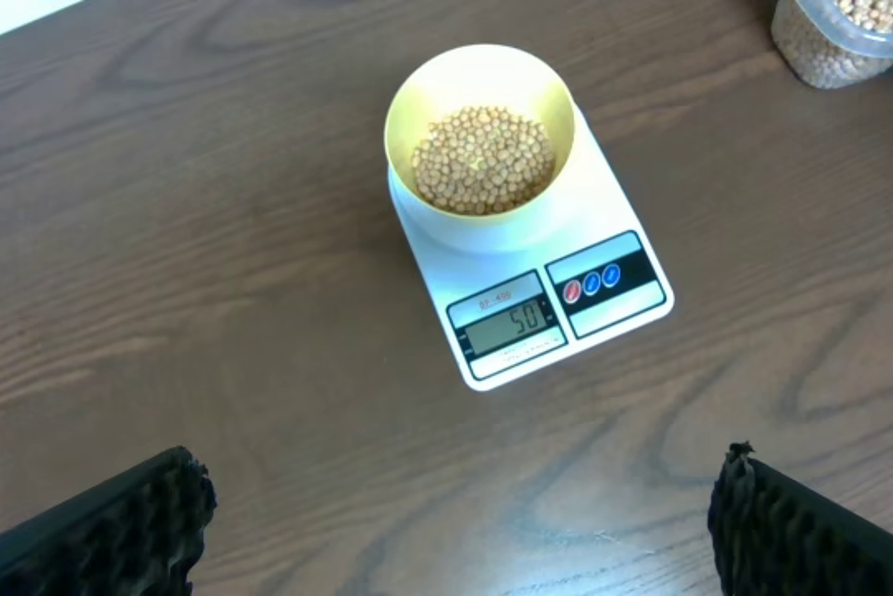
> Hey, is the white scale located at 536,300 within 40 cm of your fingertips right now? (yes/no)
yes
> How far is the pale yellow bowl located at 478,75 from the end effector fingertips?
31.8 cm
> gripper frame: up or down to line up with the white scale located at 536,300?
down
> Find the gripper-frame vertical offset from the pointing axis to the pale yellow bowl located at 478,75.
4.8 cm up
